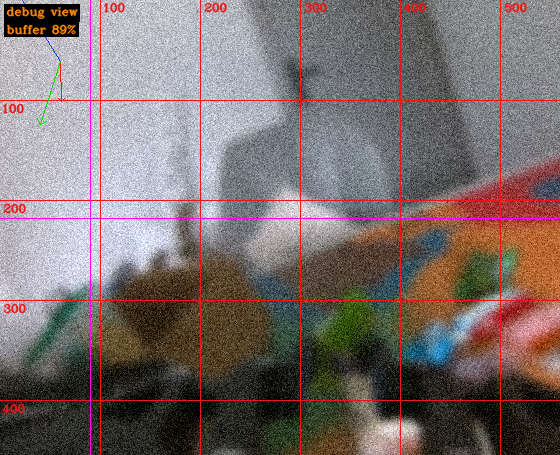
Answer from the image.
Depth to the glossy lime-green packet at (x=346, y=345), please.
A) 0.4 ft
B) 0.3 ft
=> A
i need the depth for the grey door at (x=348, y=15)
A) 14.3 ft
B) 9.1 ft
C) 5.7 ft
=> C
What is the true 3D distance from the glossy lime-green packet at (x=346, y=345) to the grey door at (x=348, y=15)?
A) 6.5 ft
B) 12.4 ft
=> A
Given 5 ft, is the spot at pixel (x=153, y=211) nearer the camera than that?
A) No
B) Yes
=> A
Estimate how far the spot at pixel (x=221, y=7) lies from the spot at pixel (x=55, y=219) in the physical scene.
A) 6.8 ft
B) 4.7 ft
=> B
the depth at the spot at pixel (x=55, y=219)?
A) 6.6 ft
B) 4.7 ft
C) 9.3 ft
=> A
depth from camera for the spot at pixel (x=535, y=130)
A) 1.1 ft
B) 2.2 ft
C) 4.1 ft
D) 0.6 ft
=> C
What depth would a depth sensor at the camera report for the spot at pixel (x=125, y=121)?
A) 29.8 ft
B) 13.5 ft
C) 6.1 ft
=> C
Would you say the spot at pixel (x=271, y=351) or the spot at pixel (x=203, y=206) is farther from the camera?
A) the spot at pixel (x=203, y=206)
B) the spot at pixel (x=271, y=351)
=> A
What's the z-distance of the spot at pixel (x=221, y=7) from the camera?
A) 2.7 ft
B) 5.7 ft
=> B
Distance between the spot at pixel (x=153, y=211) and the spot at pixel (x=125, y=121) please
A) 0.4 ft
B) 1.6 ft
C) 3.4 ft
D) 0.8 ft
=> B
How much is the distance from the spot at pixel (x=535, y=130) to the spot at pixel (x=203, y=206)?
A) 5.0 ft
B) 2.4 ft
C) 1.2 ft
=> A
